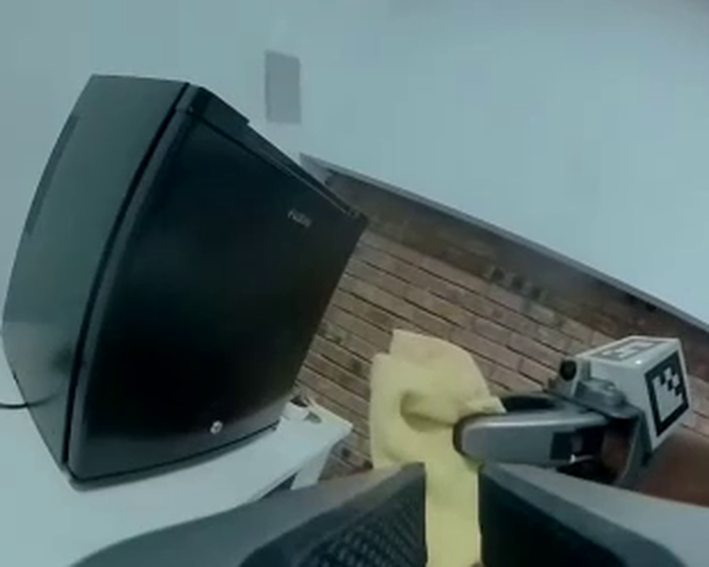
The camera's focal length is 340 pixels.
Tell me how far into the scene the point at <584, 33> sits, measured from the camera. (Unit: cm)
87.4 cm
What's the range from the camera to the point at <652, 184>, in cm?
76.0 cm
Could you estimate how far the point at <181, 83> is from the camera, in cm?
33.1 cm
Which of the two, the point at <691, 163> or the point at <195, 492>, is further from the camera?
the point at <691, 163>
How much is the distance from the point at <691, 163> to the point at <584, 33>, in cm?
60.6 cm
